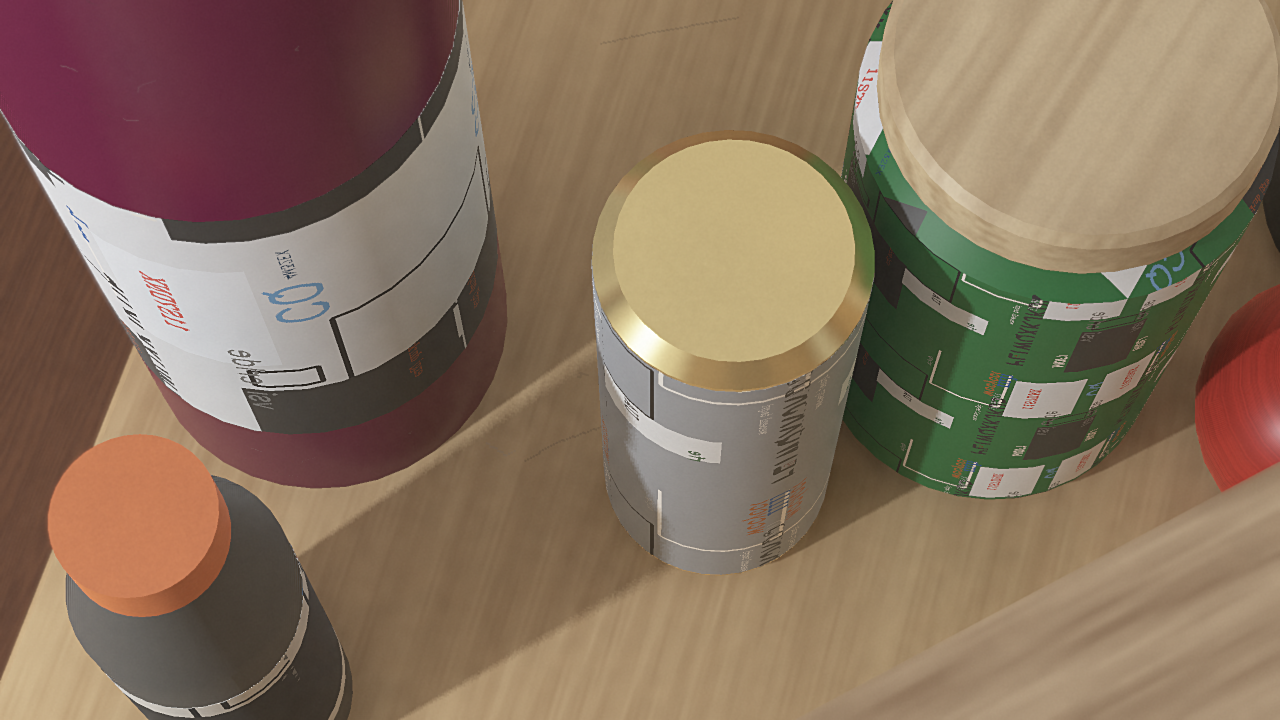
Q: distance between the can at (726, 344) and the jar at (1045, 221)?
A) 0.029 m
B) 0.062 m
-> B)
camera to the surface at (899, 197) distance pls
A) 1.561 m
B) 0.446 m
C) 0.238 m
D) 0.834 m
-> B)
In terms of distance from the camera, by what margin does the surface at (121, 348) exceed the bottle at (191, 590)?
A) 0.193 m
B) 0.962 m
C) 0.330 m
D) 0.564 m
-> B)
